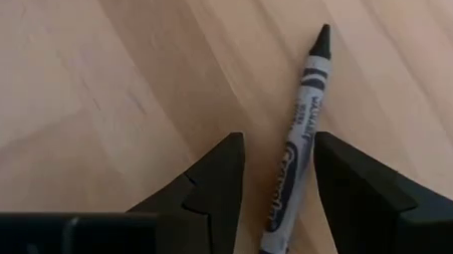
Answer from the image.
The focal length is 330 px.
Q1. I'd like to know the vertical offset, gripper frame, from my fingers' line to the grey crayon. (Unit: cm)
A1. 1.3 down

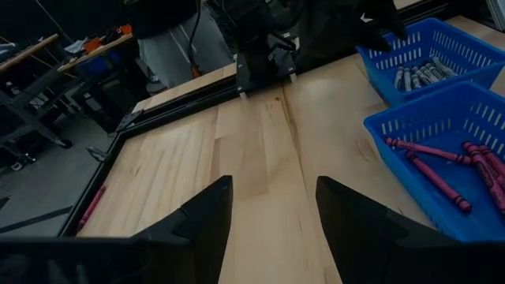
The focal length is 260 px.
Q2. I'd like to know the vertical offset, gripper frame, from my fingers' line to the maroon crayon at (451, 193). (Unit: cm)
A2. 6.8 down

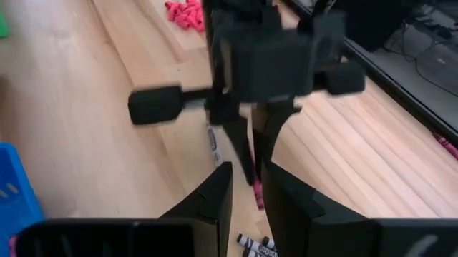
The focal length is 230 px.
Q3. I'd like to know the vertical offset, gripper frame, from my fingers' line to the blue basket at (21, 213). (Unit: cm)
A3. 7.8 down

